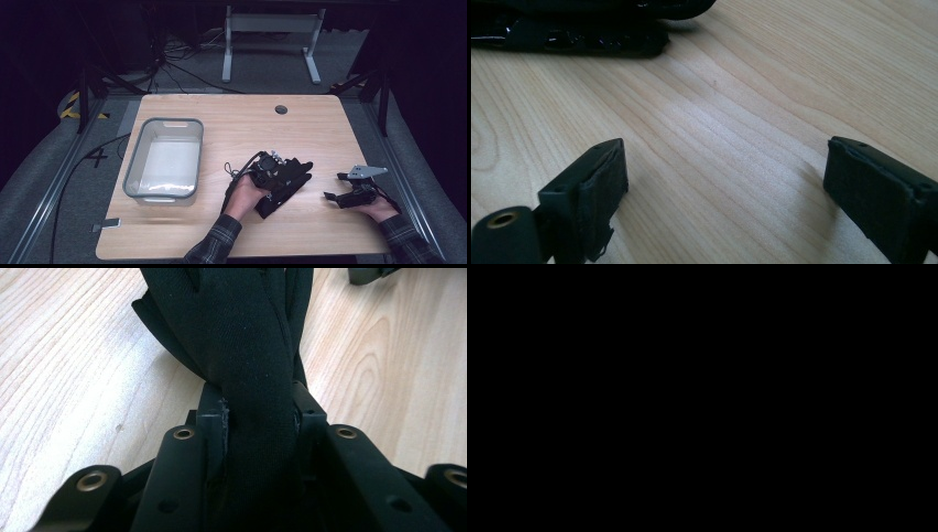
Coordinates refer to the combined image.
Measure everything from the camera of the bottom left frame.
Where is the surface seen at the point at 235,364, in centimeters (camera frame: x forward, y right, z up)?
(8.7, 0.1, 1.3)

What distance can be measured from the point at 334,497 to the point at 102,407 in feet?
0.387

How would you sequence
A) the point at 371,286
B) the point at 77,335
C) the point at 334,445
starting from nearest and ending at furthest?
1. the point at 334,445
2. the point at 77,335
3. the point at 371,286

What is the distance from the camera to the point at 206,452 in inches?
2.74

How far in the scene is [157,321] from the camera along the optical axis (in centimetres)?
11.6

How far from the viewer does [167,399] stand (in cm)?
13.6

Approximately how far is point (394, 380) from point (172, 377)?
15.5 cm

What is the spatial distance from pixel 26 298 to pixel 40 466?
9.6cm

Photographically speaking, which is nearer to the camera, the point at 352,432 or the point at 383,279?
the point at 352,432

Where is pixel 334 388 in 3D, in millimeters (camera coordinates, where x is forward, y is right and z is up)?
(159, 67, 8)

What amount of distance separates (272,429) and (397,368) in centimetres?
14.6

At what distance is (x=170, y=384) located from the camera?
13.9 cm

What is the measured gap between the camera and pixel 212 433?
8.3cm

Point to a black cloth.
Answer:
[248,339]

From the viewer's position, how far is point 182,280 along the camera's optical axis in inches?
3.60

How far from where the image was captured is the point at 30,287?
0.138m

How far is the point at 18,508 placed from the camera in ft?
0.358

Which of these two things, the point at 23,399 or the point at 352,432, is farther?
the point at 23,399
